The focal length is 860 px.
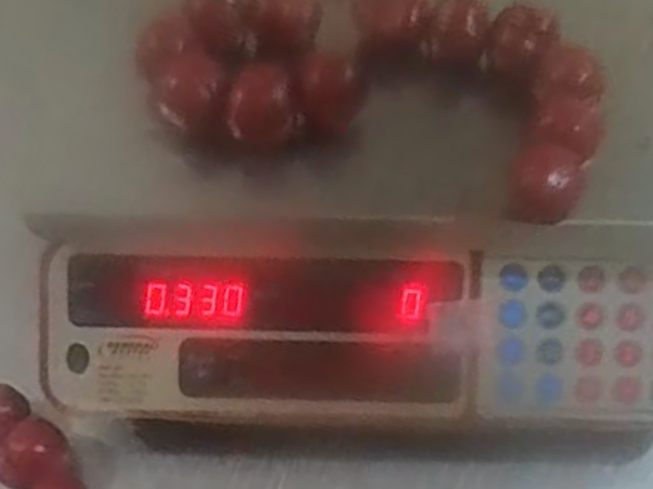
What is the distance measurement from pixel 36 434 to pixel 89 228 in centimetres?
10.9

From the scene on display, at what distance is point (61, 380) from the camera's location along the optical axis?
424 millimetres

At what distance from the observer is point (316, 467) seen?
0.447 meters

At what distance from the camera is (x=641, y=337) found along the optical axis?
41.1 centimetres

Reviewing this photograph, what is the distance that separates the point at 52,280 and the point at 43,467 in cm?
9.5

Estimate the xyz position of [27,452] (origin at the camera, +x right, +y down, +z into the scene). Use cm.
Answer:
(-15.0, 10.5, 43.0)

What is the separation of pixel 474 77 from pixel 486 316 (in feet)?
0.444

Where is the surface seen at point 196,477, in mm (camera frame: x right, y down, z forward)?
(-68, 122, 449)

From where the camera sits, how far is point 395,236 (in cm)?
41.5

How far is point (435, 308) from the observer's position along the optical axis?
1.354ft

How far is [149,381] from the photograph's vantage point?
0.427 meters

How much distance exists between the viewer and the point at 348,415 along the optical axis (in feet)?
1.389

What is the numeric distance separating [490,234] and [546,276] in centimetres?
3.5

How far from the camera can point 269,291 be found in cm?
42.4

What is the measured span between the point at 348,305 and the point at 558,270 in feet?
0.339

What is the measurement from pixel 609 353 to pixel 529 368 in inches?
1.56

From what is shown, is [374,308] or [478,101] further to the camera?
[478,101]

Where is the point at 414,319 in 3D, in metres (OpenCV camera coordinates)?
(0.043, 0.036, 0.415)

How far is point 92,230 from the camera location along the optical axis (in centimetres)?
42.8

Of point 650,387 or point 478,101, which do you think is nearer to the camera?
point 650,387
